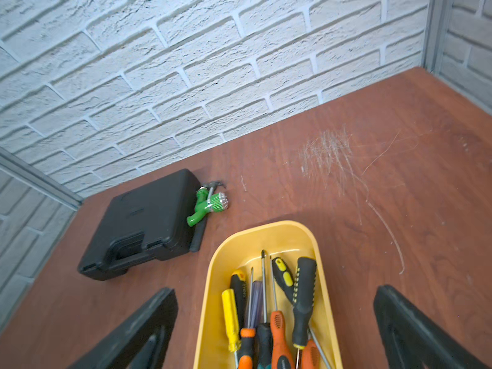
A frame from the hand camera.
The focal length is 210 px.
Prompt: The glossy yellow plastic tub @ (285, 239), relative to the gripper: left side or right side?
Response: right

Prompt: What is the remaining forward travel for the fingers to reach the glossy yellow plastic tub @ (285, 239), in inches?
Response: 7.9 inches

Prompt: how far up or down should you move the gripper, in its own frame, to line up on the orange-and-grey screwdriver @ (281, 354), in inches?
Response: 7.4 inches down

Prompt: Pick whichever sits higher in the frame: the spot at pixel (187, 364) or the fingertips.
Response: the fingertips

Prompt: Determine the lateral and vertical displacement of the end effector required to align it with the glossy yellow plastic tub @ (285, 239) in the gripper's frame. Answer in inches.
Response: 0.5 inches right, 5.6 inches down

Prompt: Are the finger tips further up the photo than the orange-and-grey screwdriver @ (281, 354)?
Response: yes

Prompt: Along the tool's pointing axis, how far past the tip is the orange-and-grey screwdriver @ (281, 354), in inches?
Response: 2.7 inches

